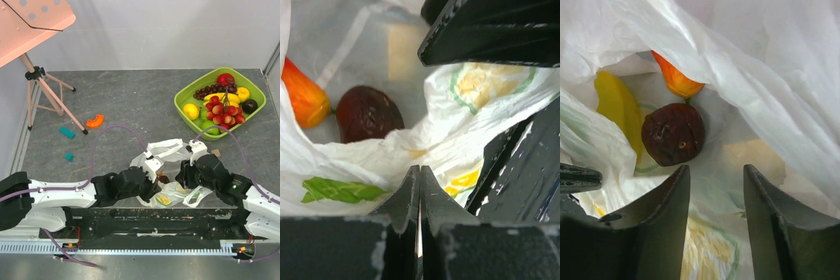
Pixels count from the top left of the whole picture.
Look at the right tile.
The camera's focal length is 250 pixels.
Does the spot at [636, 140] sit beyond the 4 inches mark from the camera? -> yep
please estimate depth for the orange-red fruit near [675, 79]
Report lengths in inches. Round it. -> The z-distance from the camera to the orange-red fruit near [675, 79] is 8 inches.
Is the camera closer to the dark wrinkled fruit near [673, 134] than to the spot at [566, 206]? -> yep
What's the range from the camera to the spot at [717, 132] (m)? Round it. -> The estimated depth of the spot at [717, 132] from the camera is 0.21 meters.
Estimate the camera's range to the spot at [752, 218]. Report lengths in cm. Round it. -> In camera coordinates, the spot at [752, 218] has a depth of 11 centimeters.
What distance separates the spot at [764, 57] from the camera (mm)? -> The z-distance from the camera to the spot at [764, 57] is 196 millimeters.
